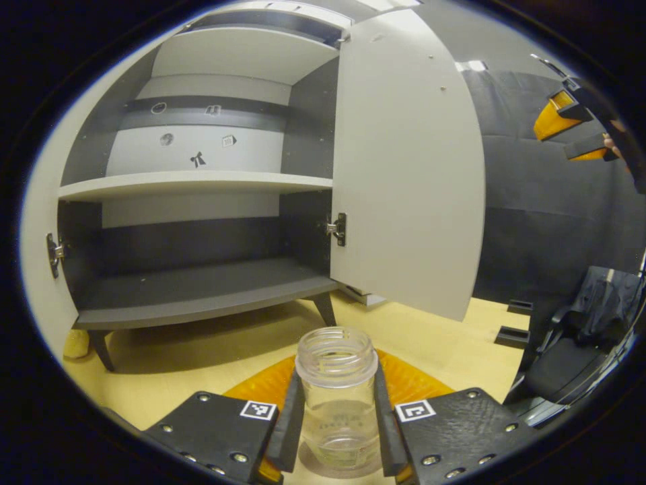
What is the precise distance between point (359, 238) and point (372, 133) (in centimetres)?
19.4

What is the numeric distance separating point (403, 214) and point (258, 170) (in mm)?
445

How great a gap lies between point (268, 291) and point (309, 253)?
0.159m

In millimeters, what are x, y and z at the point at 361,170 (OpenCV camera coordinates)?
(60, -132, 324)

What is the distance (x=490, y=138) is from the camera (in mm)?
623

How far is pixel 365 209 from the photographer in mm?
323

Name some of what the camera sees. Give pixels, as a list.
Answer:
- bottle [337,398]

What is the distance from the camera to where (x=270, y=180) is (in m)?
0.295

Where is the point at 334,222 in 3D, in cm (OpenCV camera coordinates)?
(2.0, -3.9, 36.9)

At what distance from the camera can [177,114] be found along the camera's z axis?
37.1 centimetres

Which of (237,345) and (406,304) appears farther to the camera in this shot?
(237,345)

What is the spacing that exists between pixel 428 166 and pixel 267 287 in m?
0.319

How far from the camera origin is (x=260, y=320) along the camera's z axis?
0.407 m

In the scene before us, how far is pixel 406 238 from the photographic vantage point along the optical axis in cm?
26.5

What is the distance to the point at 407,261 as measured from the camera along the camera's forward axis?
265mm

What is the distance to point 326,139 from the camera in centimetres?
40.3

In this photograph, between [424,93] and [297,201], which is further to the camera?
[297,201]

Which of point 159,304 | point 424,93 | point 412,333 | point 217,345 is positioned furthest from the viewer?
point 412,333
